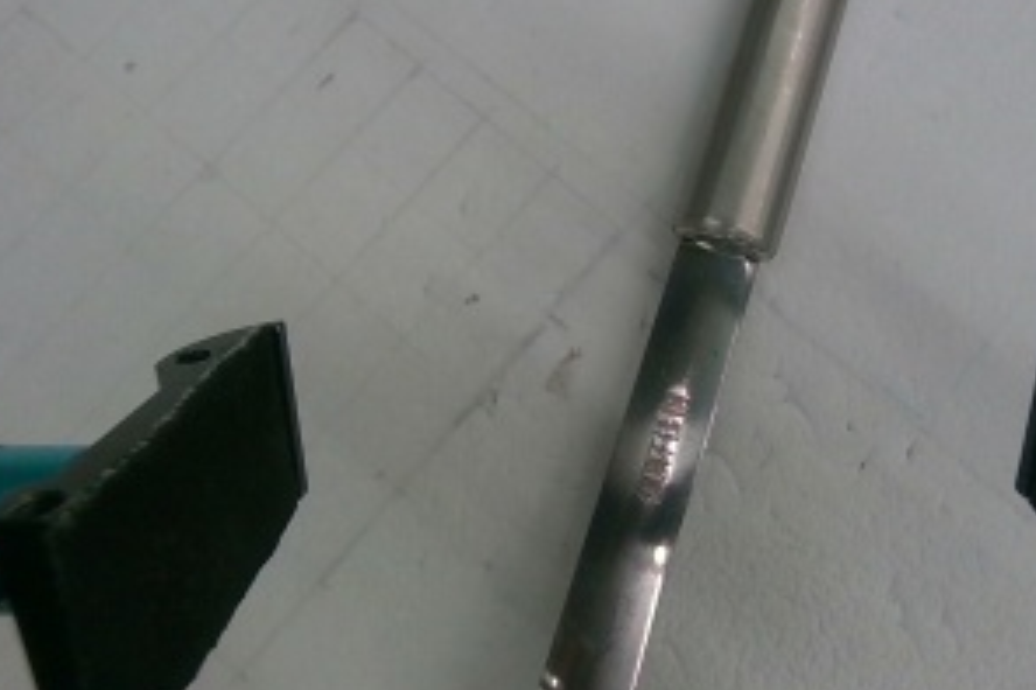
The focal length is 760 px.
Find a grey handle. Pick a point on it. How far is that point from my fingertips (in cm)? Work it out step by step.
Where the fingertips would meet: at (637, 362), depth ≈ 11.2 cm
Grey handle: at (733, 211), depth ≈ 14.9 cm
Forward = object depth - fingertip depth = 14.9 - 11.2 = 3.7 cm
Right of the fingertips ≈ 2.2 cm
Down from the fingertips ≈ -2.7 cm
Straight-line distance = √(forward² + right² + down²) = √(3.7² + 2.2² + (-2.7)²) = 5.1 cm
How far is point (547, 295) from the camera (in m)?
0.161
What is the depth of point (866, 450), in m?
0.157
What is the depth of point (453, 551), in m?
0.153
